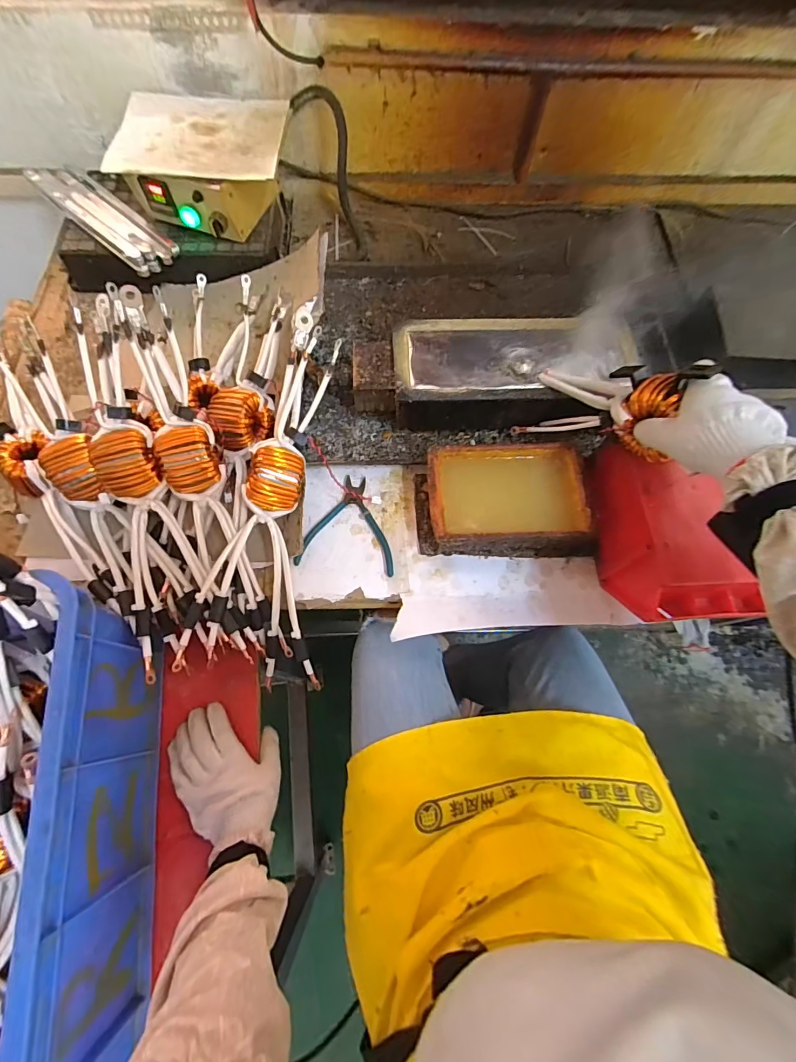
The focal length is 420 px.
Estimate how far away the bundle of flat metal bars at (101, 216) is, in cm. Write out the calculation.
Opposite edges: (30, 168), (160, 272)
Physical span parallel to the image plane ~ 27.8 cm
Span in the image = sqrt((160 - 30)**2 + (272 - 168)**2) = 166 px
Depth = focal length * physical span / span in the image = 420 * 27.8 / 166 = 70.3 cm
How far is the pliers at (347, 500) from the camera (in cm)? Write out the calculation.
Opposite edges: (364, 477), (296, 566)
Physical span parallel to the image plane ~ 15.0 cm
Span in the image = sqrt((364 - 296)**2 + (566 - 477)**2) = 112 px
Depth = focal length * physical span / span in the image = 420 * 15.0 / 112 = 56.2 cm
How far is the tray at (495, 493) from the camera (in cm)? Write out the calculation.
Opposite edges: (414, 503), (588, 500)
Physical span parallel to the image plane ~ 23.0 cm
Span in the image = sqrt((588 - 414)**2 + (503 - 500)**2) = 174 px
Depth = focal length * physical span / span in the image = 420 * 23.0 / 174 = 55.5 cm
